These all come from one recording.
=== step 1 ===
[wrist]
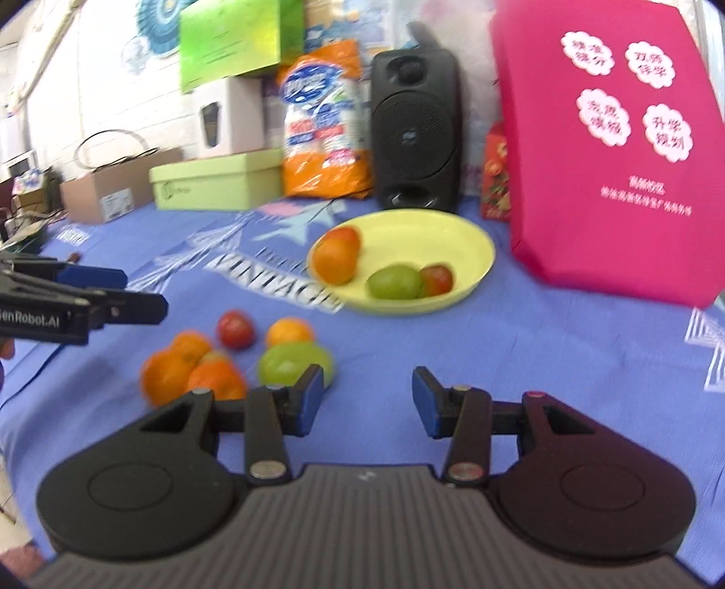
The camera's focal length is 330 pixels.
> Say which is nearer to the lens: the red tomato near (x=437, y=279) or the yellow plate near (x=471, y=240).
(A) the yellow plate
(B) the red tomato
(B) the red tomato
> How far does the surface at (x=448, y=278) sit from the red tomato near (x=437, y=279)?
0.010 meters
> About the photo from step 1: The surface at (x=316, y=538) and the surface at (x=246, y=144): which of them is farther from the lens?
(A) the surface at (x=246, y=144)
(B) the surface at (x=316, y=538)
(A) the surface at (x=246, y=144)
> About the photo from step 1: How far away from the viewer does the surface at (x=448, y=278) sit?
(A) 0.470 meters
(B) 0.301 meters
(B) 0.301 meters
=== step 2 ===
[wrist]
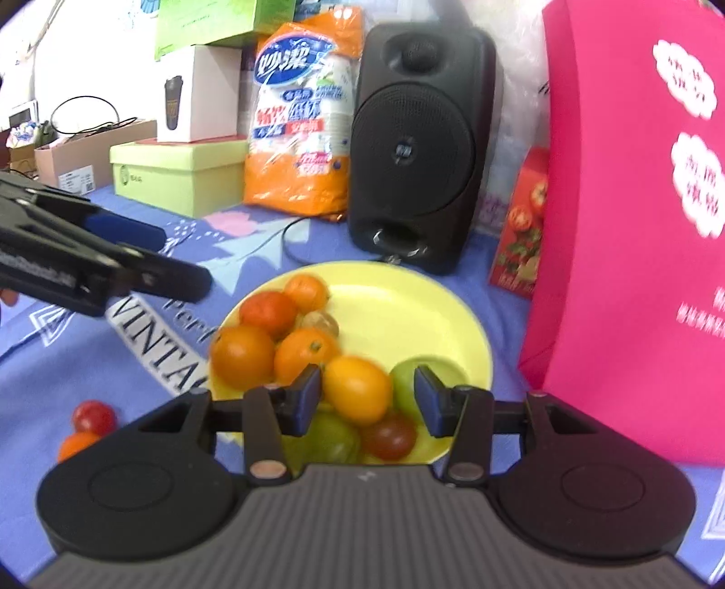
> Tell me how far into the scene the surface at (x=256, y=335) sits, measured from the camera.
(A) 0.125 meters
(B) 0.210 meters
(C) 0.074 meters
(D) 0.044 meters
(B) 0.210 meters
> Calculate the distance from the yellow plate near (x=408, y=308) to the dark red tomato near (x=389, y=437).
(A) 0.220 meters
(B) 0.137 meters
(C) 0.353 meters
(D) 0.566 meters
(B) 0.137 meters
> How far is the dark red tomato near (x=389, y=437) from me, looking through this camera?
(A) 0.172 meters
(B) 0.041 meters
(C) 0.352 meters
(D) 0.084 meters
(A) 0.172 meters
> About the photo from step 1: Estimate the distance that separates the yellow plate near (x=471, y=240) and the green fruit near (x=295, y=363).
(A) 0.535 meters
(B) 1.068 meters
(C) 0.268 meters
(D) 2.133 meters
(C) 0.268 meters
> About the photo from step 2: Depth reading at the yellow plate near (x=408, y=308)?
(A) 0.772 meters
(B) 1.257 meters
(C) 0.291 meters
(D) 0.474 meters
(C) 0.291 meters
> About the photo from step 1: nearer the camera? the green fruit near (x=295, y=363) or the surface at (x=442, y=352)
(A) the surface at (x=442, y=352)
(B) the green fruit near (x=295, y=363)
(B) the green fruit near (x=295, y=363)
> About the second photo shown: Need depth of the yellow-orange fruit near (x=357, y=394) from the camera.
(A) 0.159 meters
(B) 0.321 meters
(A) 0.159 meters
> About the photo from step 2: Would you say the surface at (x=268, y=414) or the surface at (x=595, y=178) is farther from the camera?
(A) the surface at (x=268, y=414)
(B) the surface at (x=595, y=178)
(B) the surface at (x=595, y=178)
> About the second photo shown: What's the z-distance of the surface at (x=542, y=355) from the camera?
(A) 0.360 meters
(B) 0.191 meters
(B) 0.191 meters
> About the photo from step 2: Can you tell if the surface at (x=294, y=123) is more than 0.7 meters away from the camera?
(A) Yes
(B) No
(B) No
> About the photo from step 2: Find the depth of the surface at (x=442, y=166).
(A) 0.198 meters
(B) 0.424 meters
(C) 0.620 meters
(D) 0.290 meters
(D) 0.290 meters
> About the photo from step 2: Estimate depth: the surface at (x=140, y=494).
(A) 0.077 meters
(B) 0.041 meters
(B) 0.041 meters
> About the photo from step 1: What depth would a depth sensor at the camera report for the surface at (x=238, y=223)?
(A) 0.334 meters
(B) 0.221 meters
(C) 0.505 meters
(C) 0.505 meters
